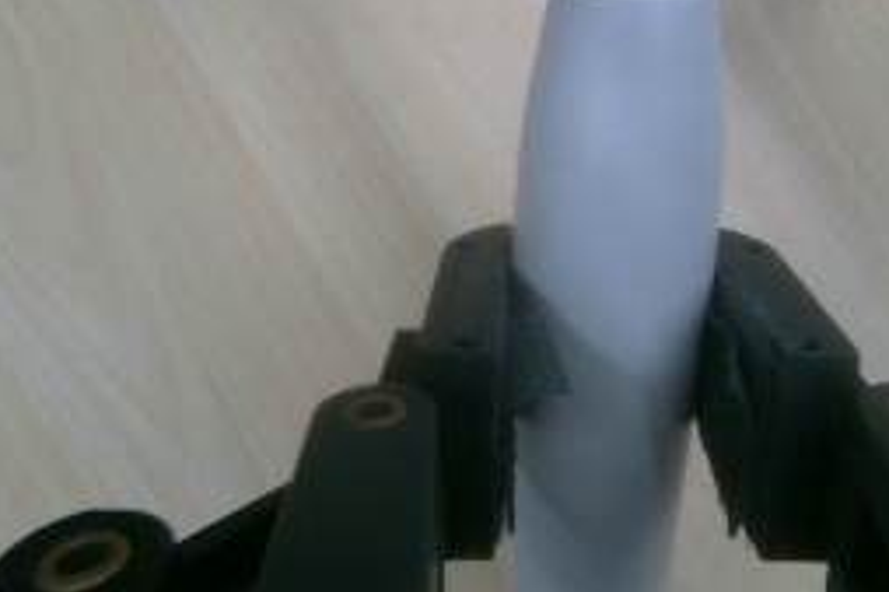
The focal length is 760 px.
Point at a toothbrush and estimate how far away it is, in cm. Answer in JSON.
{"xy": [621, 131], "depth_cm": 7.9}
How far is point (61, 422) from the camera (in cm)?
17.7
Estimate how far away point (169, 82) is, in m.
0.19
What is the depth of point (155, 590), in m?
0.06
